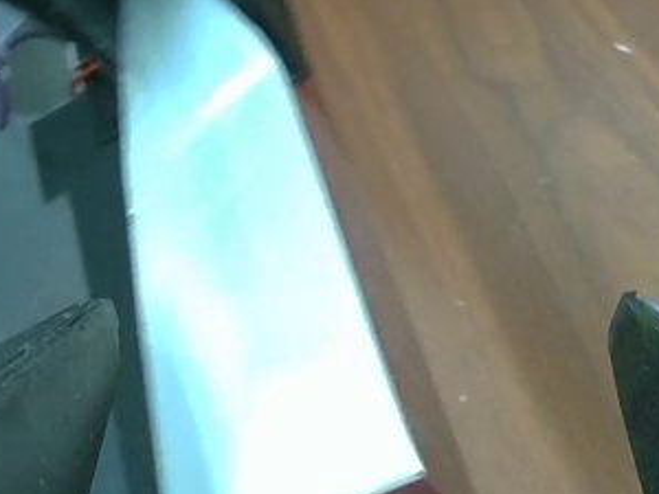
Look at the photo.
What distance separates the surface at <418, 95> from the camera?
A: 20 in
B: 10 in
A: 20 in

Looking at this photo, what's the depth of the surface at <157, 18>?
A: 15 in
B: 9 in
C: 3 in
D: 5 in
B: 9 in

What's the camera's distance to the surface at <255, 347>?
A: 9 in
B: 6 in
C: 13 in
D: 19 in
B: 6 in

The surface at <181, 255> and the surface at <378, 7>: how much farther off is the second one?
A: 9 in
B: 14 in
B: 14 in

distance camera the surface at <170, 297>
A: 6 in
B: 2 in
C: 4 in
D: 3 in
A: 6 in

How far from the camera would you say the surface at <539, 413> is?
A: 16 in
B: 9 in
A: 16 in

